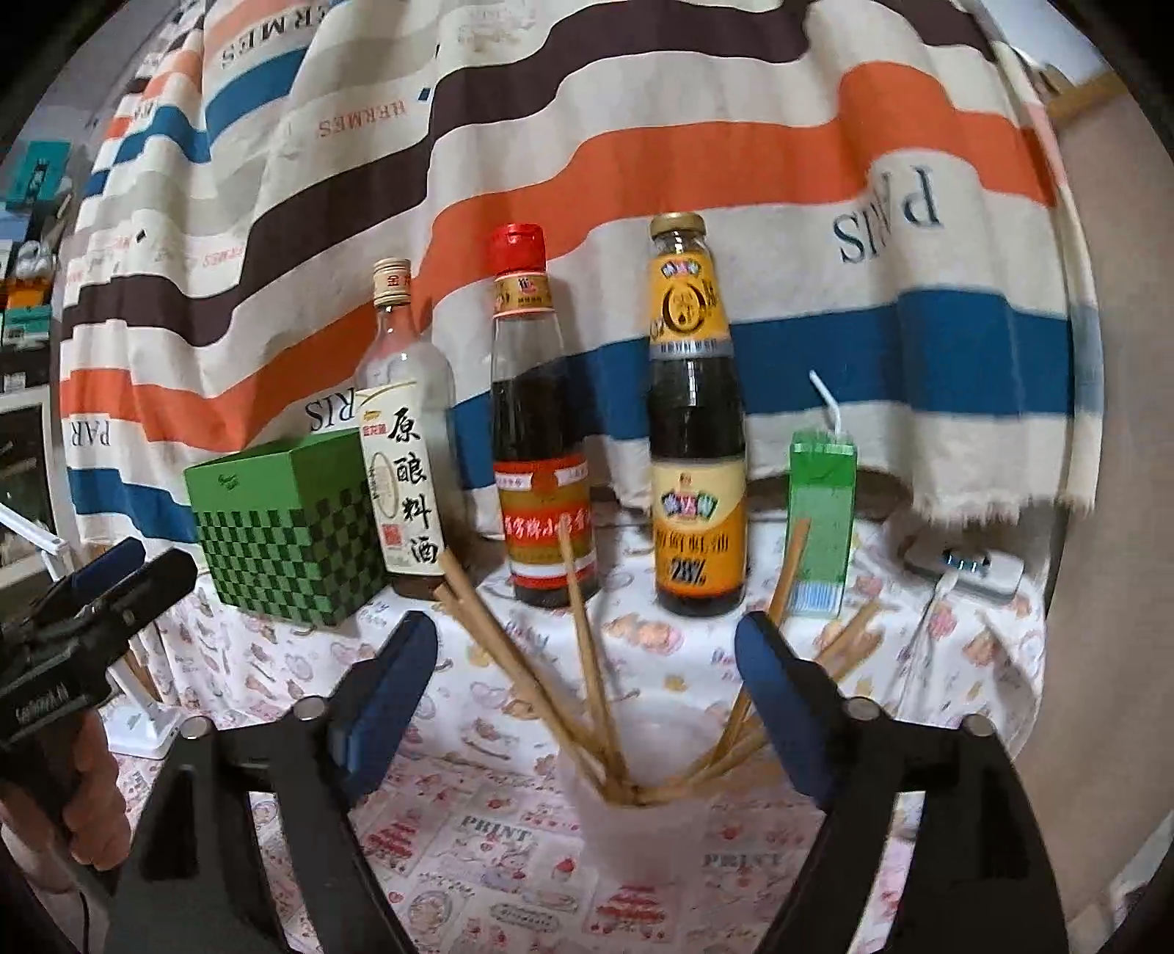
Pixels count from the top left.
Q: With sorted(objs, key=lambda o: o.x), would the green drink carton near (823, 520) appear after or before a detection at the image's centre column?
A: After
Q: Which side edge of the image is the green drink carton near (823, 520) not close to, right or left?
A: Left
